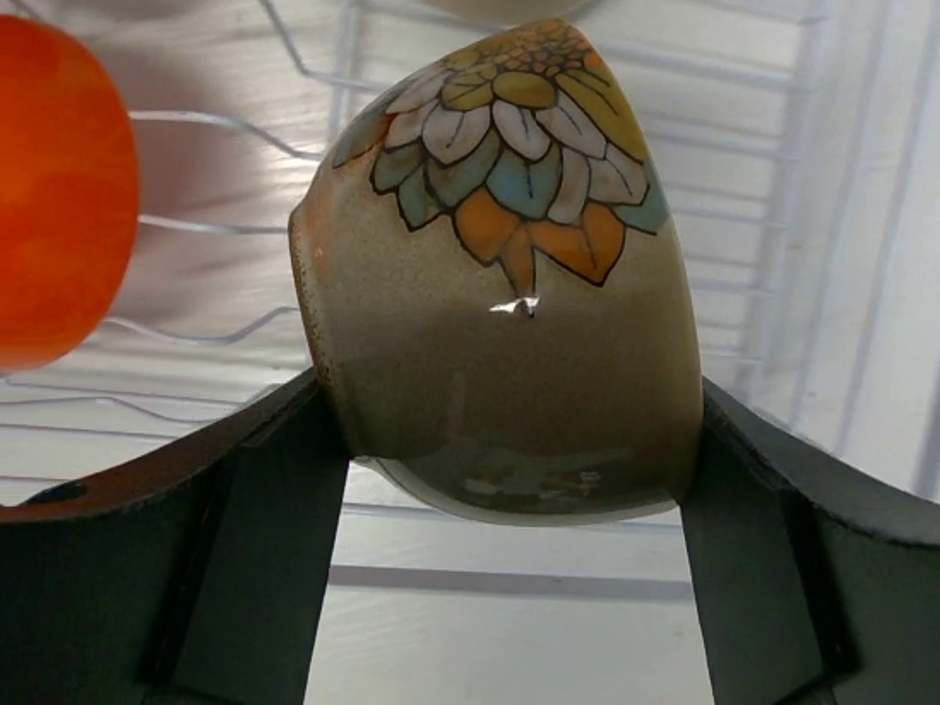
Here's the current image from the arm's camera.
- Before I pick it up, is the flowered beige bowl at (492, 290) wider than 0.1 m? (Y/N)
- N
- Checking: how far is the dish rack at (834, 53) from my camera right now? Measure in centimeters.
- 30.1 cm
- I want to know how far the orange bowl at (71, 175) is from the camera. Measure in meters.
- 0.180 m
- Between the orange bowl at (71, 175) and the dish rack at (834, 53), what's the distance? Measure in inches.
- 11.7 in
